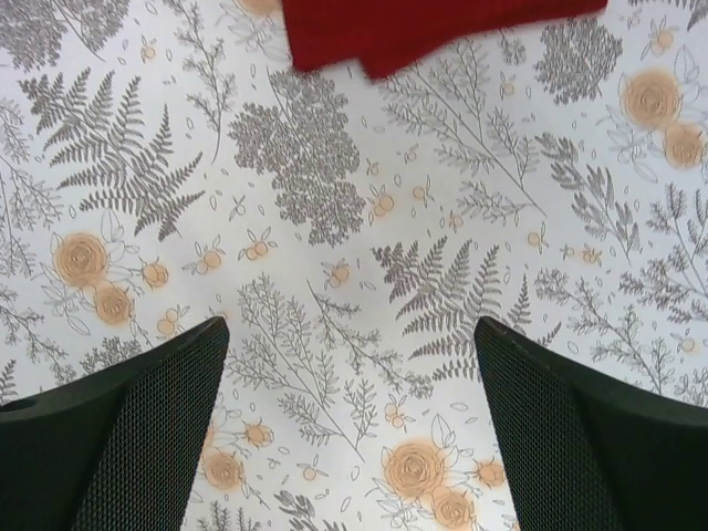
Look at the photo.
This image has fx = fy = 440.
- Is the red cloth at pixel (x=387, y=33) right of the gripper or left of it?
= right
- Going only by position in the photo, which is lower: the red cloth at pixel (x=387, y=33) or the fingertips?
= the fingertips
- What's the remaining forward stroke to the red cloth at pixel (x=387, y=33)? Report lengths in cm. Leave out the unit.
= 24.4
